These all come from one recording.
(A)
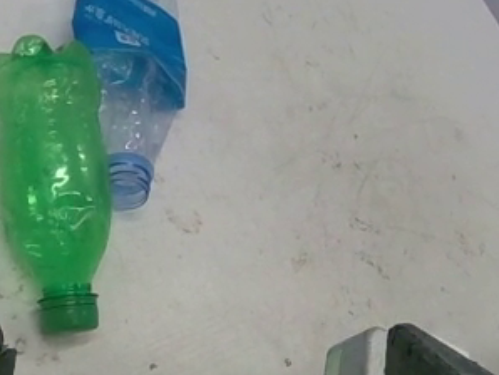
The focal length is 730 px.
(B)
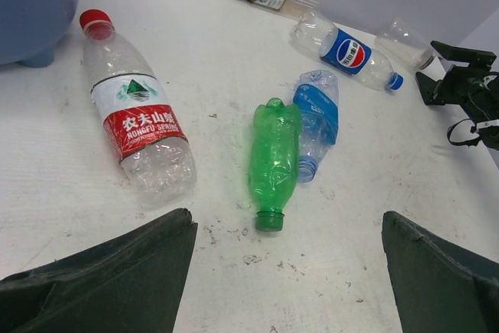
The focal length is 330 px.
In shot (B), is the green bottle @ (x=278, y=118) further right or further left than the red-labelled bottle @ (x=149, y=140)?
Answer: right
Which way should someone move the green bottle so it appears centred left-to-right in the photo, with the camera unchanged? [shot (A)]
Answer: right
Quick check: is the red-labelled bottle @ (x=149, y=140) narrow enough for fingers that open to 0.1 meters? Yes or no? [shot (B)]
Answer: yes
